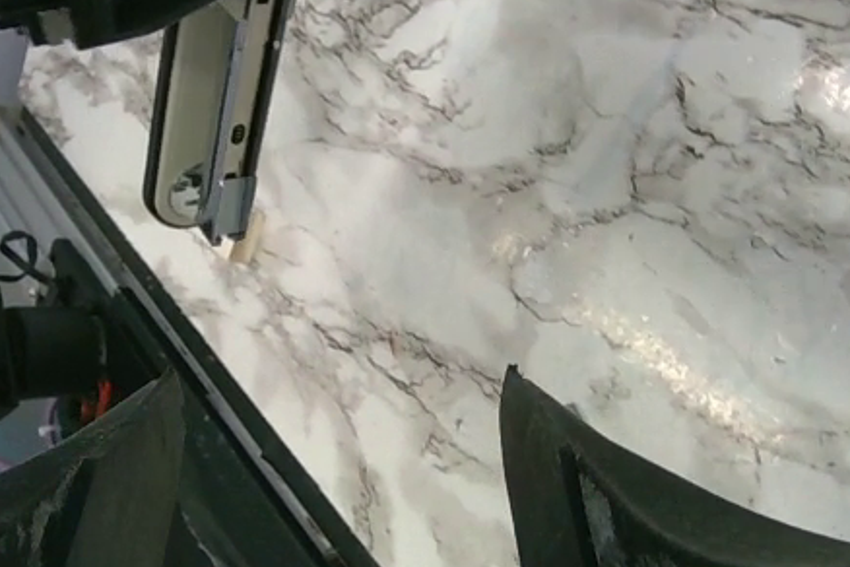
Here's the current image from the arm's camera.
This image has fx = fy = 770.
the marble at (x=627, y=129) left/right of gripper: right
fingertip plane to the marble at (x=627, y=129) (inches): 5.5
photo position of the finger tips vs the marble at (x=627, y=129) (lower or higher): lower
